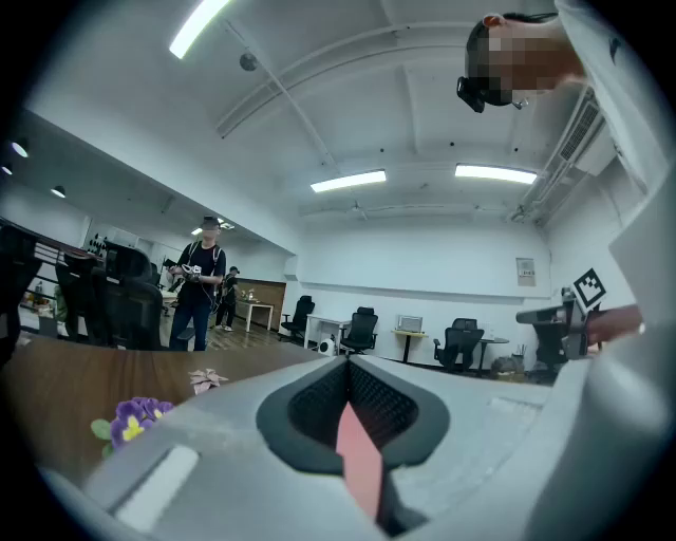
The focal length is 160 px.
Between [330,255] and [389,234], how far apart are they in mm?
1424

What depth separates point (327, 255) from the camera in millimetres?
3720

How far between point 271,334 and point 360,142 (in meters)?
4.478

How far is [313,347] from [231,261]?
447.2cm

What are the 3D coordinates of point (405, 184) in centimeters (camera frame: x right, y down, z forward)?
(112.5, -161.3, 252.4)

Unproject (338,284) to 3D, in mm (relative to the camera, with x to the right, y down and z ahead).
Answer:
(-86, 239, 3462)

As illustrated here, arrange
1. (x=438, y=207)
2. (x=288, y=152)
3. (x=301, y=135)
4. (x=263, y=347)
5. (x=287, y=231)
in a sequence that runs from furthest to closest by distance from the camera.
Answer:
(x=287, y=231), (x=438, y=207), (x=288, y=152), (x=301, y=135), (x=263, y=347)

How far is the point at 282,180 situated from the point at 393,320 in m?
3.709

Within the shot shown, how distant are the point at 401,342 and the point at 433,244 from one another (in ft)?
6.658

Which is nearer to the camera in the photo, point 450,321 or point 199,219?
point 450,321

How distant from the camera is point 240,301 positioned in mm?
3850

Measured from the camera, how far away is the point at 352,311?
332.2 centimetres

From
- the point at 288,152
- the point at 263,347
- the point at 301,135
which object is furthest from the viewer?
the point at 288,152

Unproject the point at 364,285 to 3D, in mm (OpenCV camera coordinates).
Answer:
(466, 248, 3252)

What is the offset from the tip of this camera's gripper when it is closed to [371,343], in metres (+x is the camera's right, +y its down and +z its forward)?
(0.476, 1.127, 2.411)

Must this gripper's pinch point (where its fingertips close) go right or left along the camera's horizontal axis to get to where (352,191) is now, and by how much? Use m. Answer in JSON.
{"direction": "right", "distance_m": 0.169}

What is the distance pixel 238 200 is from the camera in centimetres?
235.5

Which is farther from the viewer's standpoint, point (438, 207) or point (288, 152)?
point (438, 207)

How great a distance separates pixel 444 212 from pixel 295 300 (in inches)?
155.66

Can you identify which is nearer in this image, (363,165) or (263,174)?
(363,165)

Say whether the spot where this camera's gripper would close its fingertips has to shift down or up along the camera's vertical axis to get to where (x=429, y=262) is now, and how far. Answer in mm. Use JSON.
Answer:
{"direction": "up", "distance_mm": 275}

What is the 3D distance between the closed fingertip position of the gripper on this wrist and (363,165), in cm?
286.5

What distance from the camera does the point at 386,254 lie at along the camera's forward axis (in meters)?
3.213

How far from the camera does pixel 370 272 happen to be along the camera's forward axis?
3.267 metres

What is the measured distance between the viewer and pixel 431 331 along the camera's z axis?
104.45 inches

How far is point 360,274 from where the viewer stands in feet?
10.932

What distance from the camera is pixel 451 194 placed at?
2.482 metres
